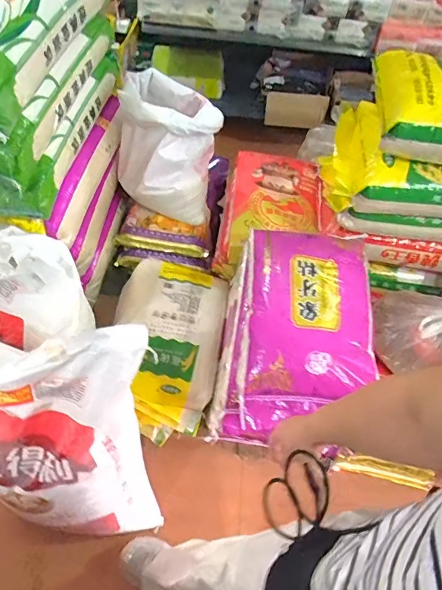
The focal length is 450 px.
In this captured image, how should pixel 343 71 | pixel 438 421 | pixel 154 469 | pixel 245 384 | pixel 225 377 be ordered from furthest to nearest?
pixel 343 71, pixel 154 469, pixel 225 377, pixel 245 384, pixel 438 421

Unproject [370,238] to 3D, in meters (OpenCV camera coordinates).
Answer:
(0.396, -0.150, 1.179)

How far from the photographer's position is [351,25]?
1734 millimetres

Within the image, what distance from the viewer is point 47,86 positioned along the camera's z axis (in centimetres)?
97.3

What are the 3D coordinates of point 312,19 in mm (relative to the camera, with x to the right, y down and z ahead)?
(363, -1098, 1780)

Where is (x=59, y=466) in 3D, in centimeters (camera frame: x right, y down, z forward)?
(-30.7, 32.7, 84.9)

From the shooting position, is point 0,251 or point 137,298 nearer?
point 0,251

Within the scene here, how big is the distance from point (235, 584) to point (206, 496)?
0.482m

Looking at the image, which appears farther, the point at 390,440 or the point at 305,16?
the point at 305,16

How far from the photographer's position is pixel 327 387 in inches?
34.05

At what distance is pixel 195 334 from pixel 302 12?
4.490ft

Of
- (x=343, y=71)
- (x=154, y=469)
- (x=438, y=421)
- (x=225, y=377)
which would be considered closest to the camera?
(x=438, y=421)

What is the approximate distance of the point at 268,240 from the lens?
1066 millimetres

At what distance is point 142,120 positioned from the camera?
1220 millimetres

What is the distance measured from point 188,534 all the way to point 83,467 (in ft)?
1.454

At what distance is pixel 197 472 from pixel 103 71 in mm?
1131

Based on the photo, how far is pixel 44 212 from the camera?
1023 mm

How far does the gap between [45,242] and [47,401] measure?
1.274ft

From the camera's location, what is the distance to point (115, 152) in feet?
4.241

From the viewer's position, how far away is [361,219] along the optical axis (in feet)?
3.651

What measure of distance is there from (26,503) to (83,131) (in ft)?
2.888

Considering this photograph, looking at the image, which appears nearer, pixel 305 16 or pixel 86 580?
pixel 86 580

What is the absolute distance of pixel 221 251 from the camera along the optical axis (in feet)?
4.308
